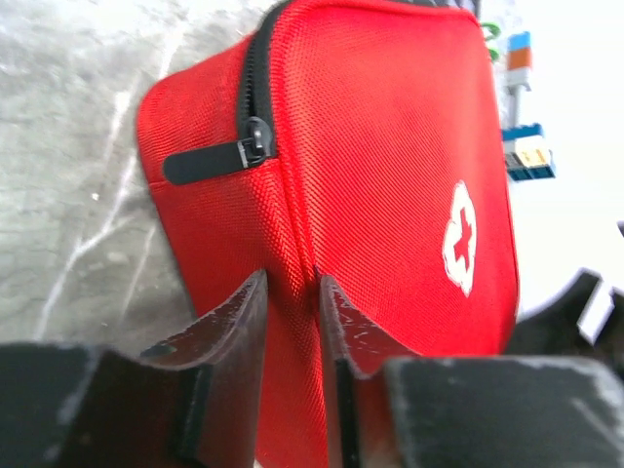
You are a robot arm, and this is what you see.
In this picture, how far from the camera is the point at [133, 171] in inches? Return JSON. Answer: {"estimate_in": 7.2}
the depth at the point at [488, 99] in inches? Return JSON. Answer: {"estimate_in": 9.4}
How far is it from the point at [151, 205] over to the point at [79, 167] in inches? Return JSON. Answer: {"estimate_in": 1.4}
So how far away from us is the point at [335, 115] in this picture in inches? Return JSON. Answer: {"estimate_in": 5.6}
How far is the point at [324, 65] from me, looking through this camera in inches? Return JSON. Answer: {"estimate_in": 5.5}
